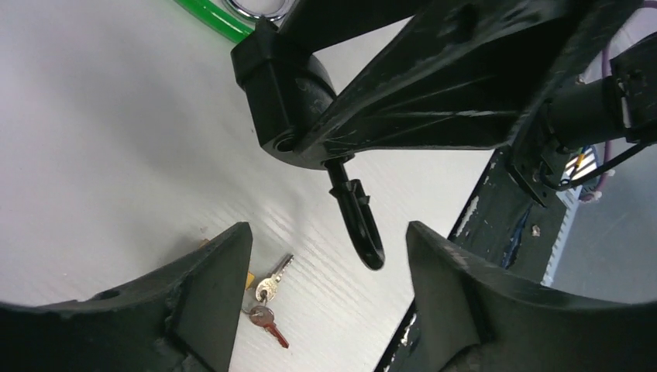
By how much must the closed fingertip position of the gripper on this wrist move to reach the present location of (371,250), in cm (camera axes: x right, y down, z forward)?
(1.9, 1.0, 0.3)

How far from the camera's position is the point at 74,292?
164 millimetres

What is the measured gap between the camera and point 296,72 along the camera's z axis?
137 millimetres

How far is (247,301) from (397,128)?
14.0cm

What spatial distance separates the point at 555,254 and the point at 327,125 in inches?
13.35

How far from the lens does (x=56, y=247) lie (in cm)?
16.3

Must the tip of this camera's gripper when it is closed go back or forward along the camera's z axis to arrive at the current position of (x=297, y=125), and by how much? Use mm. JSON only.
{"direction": "back", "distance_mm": 25}

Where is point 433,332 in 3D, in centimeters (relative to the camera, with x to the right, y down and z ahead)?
(3.4, 5.0, 11.5)

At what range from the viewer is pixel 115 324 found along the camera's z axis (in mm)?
57

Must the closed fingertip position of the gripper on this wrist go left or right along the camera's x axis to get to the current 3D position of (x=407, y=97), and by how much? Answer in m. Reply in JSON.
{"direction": "right", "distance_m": 0.026}

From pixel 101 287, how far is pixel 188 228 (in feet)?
0.163

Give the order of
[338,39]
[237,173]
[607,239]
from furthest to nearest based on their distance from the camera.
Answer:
[607,239], [237,173], [338,39]

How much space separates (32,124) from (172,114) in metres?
0.065

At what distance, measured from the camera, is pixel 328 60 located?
256 mm

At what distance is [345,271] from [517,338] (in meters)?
0.176

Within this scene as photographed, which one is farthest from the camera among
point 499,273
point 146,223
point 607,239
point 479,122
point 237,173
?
point 607,239

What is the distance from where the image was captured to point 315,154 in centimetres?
13.4

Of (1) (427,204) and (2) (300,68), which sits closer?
(2) (300,68)

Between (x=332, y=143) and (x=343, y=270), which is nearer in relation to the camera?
(x=332, y=143)

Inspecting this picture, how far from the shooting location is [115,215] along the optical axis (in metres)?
0.177

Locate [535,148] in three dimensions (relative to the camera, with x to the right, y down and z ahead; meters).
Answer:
(0.213, -0.041, 0.350)

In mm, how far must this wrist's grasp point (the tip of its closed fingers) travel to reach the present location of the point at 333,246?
87

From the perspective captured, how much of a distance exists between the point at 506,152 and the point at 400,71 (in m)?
0.292

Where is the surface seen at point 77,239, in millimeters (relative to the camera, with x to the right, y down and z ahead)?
(-130, 27, 167)

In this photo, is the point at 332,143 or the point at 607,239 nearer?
the point at 332,143

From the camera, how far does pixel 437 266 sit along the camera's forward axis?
0.361ft

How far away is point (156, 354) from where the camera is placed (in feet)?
0.232
